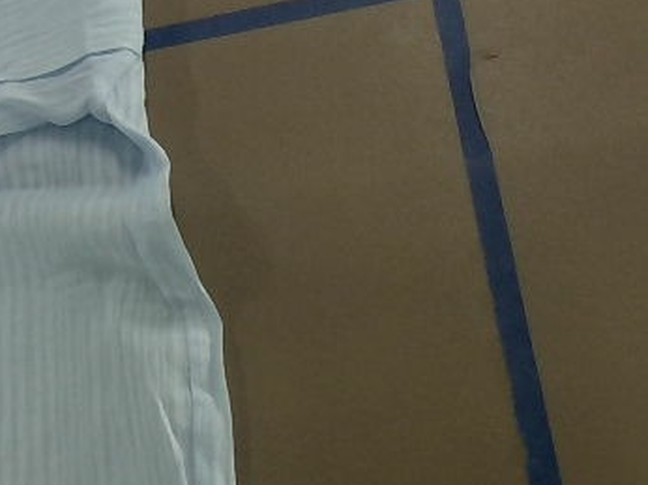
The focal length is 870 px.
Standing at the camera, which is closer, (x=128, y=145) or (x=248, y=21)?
(x=128, y=145)

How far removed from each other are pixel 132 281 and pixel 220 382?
0.160 feet

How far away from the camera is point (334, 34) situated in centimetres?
33.4

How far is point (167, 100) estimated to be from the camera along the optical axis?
33.3 centimetres

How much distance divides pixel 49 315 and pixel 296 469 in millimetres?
105

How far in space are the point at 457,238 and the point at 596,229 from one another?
4.5cm

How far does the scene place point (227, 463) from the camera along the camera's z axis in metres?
0.28

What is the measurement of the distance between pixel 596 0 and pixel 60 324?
0.742 feet

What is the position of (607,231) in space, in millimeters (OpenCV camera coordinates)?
(94, -4, 291)

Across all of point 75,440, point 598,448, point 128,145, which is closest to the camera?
point 598,448

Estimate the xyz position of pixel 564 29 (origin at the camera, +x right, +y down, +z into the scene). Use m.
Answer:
(0.087, -0.077, 0.322)

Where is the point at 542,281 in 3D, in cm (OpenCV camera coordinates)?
(7.2, 1.3, 28.7)

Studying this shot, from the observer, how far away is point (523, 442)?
269mm

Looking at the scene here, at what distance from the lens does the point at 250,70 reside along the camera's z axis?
33.3 centimetres

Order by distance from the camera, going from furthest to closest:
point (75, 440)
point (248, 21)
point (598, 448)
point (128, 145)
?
point (248, 21) → point (128, 145) → point (75, 440) → point (598, 448)

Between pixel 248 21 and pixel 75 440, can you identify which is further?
pixel 248 21

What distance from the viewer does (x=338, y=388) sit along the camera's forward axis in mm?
283

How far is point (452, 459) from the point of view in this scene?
27.0cm

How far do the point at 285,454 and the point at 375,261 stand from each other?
72mm

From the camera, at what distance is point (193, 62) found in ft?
1.11

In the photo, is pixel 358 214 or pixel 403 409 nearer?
pixel 403 409

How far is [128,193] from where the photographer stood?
307 mm
